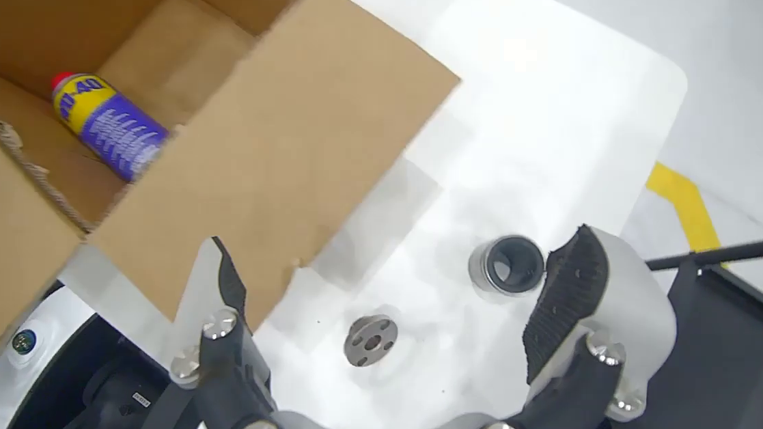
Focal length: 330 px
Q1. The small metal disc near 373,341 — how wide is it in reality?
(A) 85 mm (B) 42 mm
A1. (B)

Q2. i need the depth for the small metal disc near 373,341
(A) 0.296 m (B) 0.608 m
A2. (A)

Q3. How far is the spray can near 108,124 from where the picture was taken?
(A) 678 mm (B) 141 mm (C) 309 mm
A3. (C)

